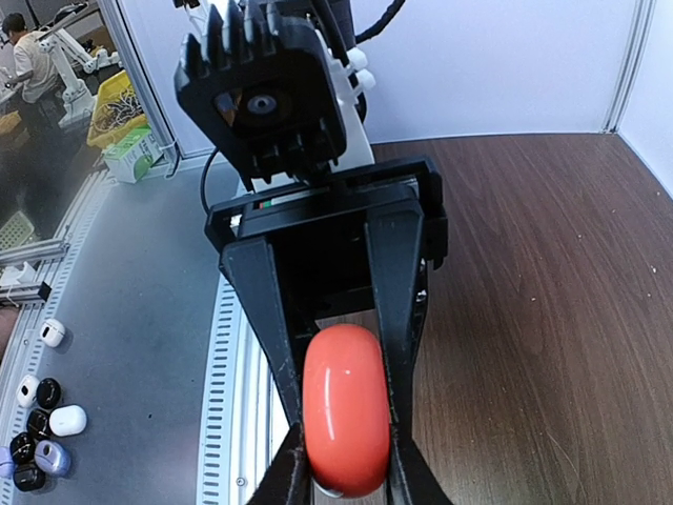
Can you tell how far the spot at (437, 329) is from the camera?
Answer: 0.404 m.
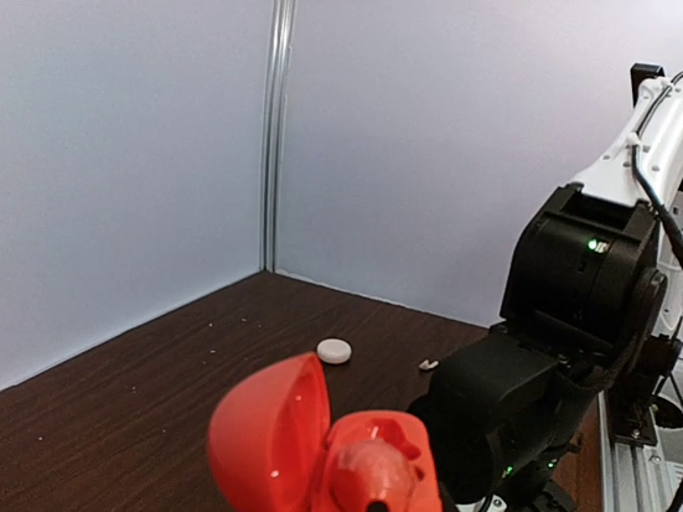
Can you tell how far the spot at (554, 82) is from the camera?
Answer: 0.619 m.
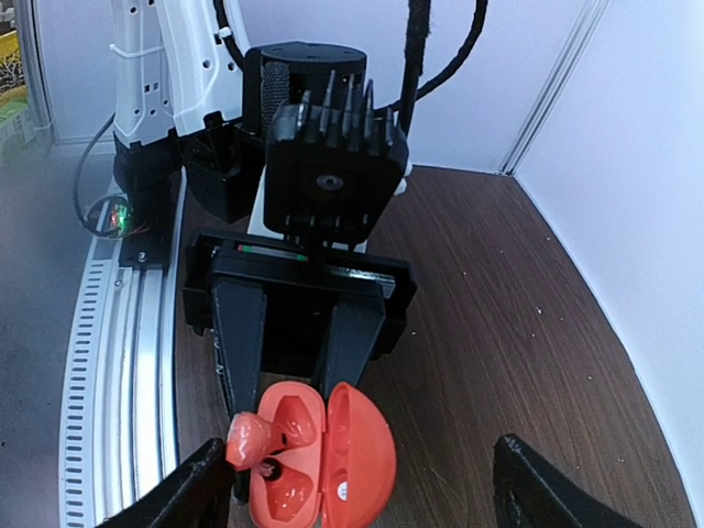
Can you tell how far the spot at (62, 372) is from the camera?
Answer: 0.303 m.
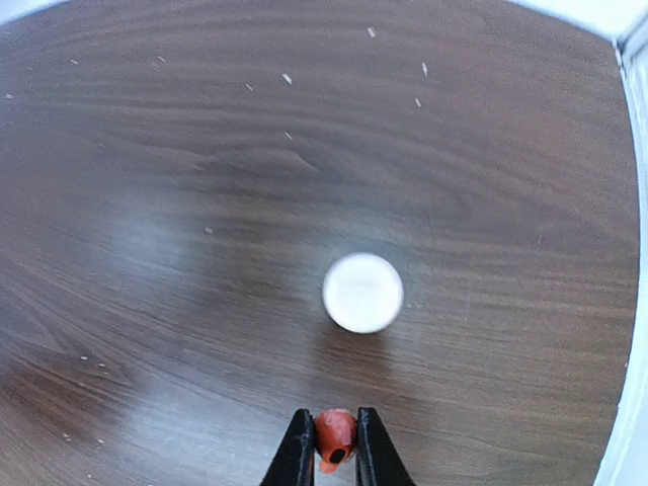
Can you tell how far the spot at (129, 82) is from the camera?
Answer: 0.275 m.
